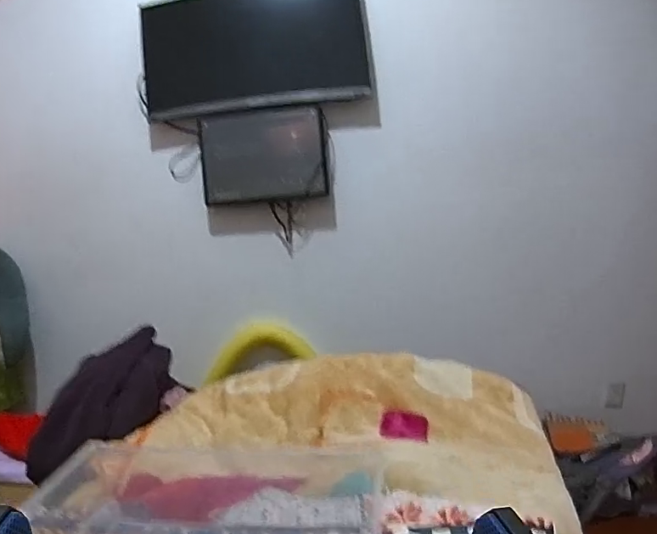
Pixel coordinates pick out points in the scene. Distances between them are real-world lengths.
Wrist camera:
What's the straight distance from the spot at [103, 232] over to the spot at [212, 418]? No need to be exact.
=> 1.1 m
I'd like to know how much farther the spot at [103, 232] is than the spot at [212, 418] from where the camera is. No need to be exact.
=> 0.8 m
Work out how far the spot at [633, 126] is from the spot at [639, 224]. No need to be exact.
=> 0.4 m
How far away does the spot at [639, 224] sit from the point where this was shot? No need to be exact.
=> 1.7 m
